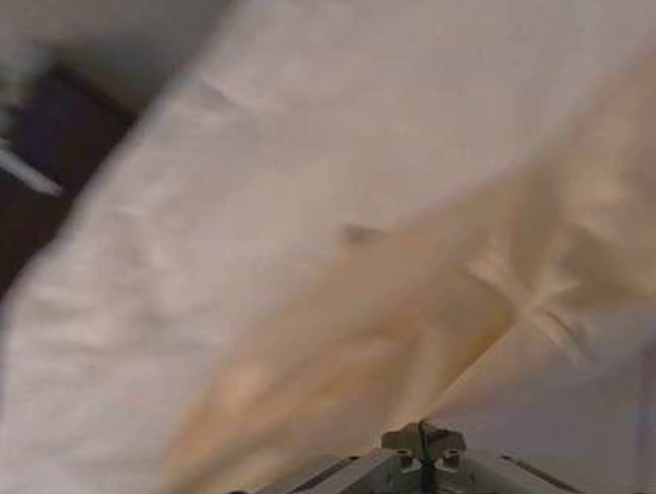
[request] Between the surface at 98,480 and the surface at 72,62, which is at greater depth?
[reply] The surface at 72,62.
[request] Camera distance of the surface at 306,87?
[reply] 31.0 inches.
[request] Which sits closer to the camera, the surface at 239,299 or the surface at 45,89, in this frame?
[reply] The surface at 239,299.
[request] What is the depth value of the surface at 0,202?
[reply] 114.7 inches.
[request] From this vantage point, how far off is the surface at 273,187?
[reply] 27.6 inches.
